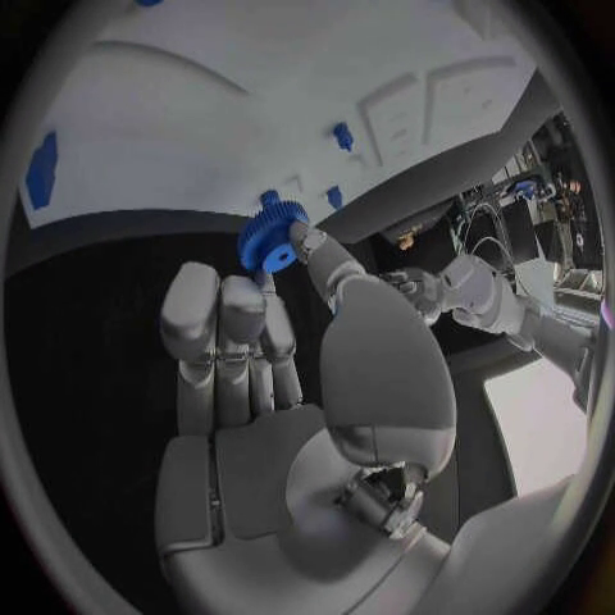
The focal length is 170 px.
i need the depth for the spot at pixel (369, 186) 238 mm
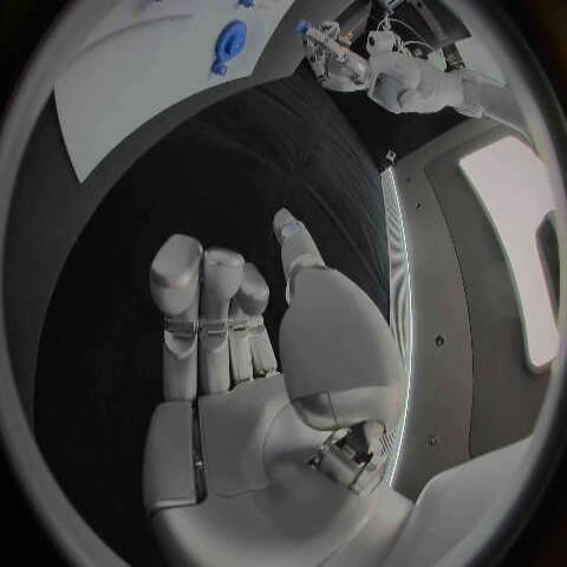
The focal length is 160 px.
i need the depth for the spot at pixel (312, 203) 980 mm
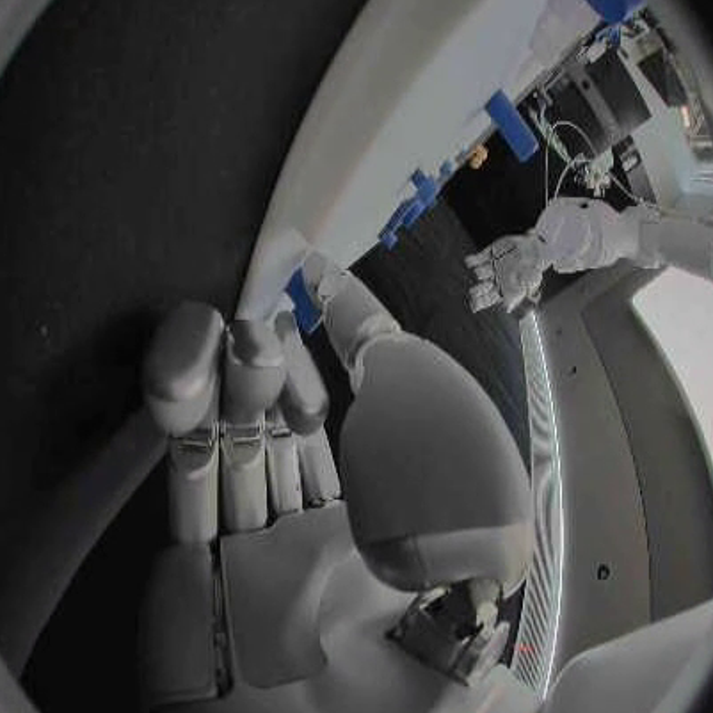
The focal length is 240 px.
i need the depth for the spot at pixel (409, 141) 69 mm
